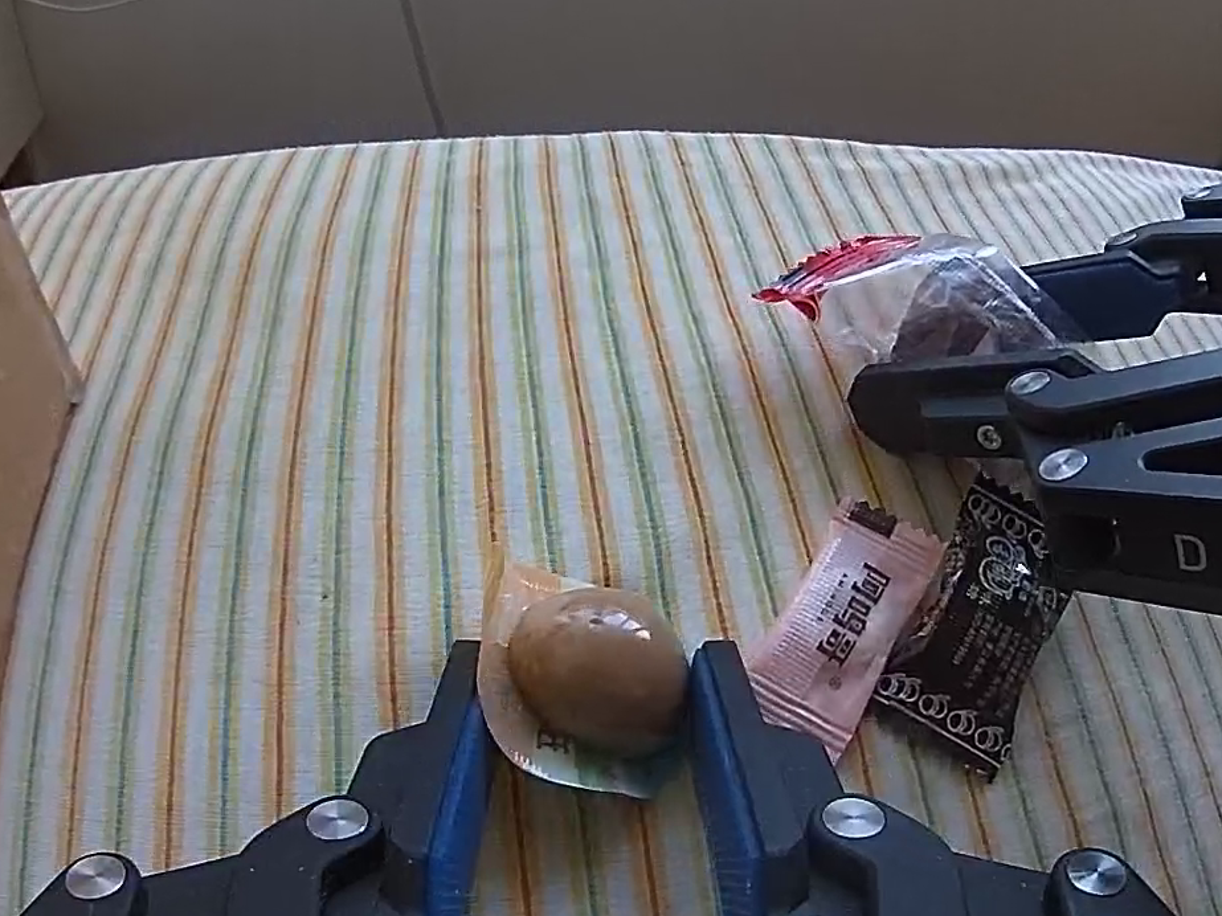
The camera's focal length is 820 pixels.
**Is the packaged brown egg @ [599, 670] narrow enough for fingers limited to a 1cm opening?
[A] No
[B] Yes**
A

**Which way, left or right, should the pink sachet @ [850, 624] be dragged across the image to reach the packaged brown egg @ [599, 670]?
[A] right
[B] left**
B

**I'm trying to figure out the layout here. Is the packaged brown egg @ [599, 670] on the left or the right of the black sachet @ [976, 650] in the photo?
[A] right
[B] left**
B

